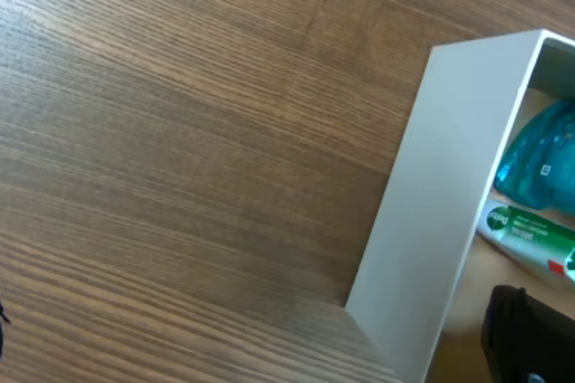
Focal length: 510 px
1. Relative to where the hand is now, is the toothpaste tube at [557, 250] left or right? Reply in plain English.
right
2. Does the TCP fall short of the toothpaste tube at [557, 250] after 8 inches along its heading? Reply YES or NO.
NO
